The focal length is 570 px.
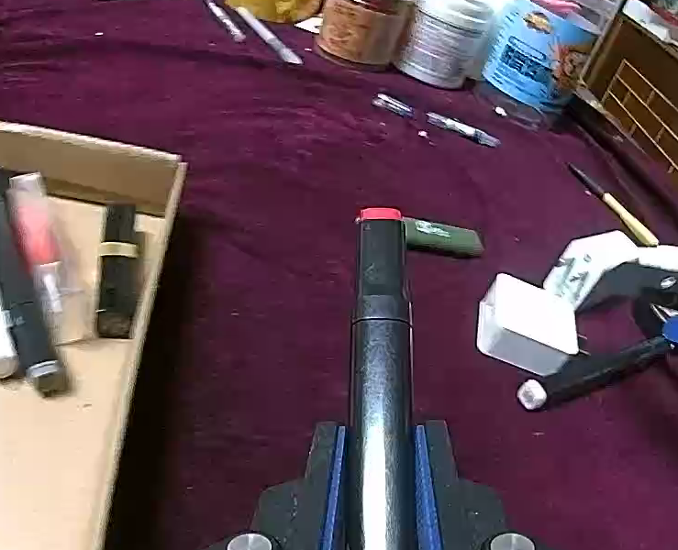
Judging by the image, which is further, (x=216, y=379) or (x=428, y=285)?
(x=428, y=285)

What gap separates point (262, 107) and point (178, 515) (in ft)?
1.022

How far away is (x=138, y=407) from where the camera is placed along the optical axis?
20.7cm

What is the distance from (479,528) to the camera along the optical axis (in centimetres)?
8.4

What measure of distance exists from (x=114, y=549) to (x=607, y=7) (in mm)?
566

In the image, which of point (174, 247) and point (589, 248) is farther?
point (589, 248)

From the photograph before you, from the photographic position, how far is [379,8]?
47.9cm

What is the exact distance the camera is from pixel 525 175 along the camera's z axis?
1.504 feet

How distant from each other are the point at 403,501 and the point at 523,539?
3.2 cm

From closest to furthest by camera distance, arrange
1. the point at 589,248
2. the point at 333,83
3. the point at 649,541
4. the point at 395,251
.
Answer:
the point at 395,251, the point at 649,541, the point at 589,248, the point at 333,83

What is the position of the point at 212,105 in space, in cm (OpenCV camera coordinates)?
(-9.4, -12.4, 39.3)

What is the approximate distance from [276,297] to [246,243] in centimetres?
4.0

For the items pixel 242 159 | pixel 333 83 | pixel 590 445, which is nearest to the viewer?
pixel 590 445

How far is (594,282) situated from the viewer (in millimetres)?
311

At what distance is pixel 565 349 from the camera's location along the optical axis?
27.3 cm

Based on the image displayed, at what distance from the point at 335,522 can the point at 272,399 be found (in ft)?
0.468

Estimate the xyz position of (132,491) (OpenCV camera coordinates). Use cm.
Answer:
(-7.5, 7.6, 18.1)

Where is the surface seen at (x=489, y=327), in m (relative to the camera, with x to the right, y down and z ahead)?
(0.077, 0.027, 0.282)

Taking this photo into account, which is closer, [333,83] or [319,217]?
[319,217]

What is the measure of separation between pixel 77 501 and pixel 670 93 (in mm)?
1380

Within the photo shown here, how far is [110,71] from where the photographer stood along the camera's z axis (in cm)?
39.3

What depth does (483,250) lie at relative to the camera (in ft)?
1.166

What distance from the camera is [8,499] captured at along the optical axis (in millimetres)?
160
